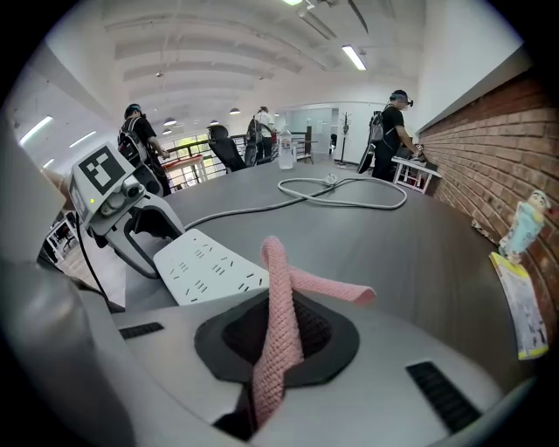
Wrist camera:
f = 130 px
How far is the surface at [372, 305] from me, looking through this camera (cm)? 11.7 centimeters
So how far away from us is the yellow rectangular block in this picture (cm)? not in this picture
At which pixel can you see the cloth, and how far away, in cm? [281, 297], 8.2 centimeters
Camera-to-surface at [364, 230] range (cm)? 22.4 centimeters
